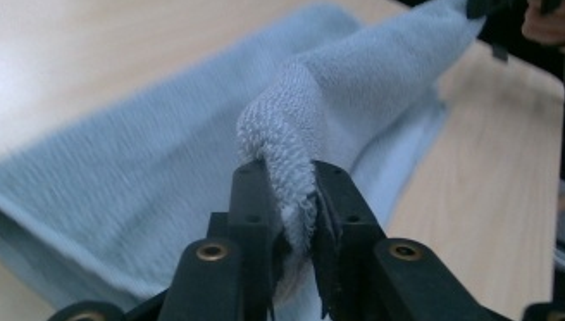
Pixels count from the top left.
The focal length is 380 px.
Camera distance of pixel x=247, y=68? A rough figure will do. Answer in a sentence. Pixel x=247, y=68 has a depth from the camera of 303 mm.
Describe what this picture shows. A black gripper pinches part of a light blue towel that is spread over a pale wood-look surface, with another dark gripper at the upper right.
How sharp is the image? It is rather soft and grainy, with the background blurry.
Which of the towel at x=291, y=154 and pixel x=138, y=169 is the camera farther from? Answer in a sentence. For the towel at x=291, y=154 versus pixel x=138, y=169, the deeper object is pixel x=138, y=169.
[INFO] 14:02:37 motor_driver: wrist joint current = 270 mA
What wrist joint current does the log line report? 270 mA
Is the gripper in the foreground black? Yes, it's black.
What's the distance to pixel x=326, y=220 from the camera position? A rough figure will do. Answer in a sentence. The range from the camera to pixel x=326, y=220 is 85 mm.
